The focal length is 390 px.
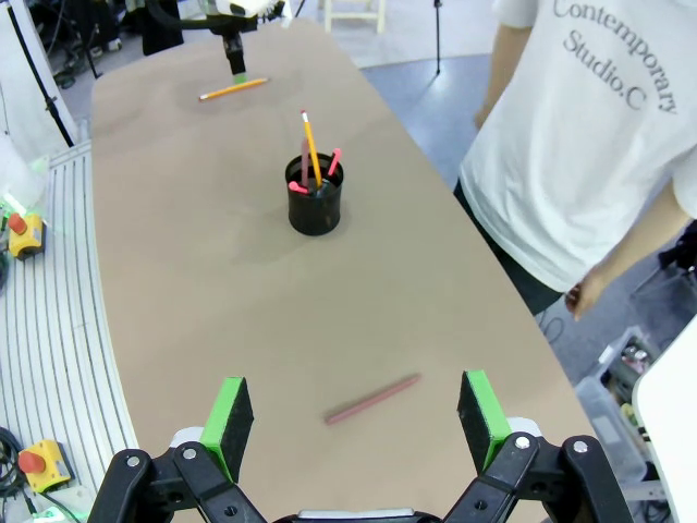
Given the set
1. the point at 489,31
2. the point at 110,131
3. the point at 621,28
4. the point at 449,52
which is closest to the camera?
the point at 621,28

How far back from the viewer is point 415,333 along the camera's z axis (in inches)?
21.58

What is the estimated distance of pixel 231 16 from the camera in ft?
1.80

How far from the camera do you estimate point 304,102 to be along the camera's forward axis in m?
0.74

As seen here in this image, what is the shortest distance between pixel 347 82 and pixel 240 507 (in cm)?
84.9

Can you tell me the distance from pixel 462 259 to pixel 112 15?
3133 millimetres

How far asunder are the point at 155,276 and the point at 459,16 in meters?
3.35

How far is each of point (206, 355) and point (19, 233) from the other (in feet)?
1.87

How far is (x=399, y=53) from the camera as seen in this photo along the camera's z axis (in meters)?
2.39

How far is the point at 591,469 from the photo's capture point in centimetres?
8.4

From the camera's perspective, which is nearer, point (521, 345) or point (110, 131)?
point (521, 345)

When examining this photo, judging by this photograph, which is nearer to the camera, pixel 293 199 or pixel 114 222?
pixel 293 199

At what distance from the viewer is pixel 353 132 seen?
71.5cm

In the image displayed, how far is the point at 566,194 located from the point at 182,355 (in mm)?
629

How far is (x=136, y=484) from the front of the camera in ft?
0.28

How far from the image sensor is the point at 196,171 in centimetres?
64.7

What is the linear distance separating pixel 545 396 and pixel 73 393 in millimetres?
798

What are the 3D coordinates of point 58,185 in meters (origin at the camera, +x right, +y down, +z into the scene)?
(-0.722, -0.224, 0.775)

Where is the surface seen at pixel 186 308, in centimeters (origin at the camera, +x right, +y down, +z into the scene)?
(-23.4, 4.7, 53.6)

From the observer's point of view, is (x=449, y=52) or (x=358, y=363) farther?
(x=449, y=52)

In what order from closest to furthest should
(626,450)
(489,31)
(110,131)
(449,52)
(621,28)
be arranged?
(621,28)
(110,131)
(626,450)
(449,52)
(489,31)

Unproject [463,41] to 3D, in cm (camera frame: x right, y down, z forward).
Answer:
(86.7, -178.2, 255.9)

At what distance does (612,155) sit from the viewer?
1.491 ft
